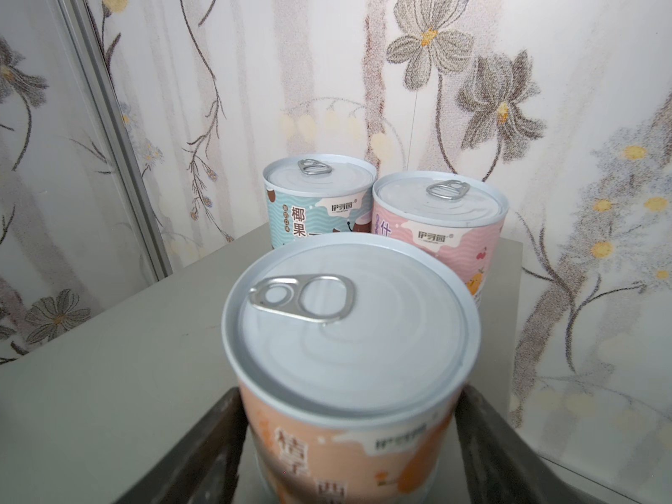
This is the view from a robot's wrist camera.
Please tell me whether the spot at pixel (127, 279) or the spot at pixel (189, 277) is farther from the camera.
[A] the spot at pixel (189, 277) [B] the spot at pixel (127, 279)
B
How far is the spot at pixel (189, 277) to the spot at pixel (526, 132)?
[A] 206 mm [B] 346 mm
B
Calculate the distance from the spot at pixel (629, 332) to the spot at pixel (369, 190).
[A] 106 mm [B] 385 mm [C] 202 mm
B
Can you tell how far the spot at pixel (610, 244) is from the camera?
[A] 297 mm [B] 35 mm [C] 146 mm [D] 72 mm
A
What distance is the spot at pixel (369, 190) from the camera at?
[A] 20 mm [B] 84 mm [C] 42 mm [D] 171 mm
D
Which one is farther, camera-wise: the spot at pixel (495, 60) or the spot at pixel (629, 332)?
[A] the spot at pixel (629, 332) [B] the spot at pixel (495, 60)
A
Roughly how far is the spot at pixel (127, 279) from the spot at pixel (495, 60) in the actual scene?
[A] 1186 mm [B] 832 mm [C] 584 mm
B
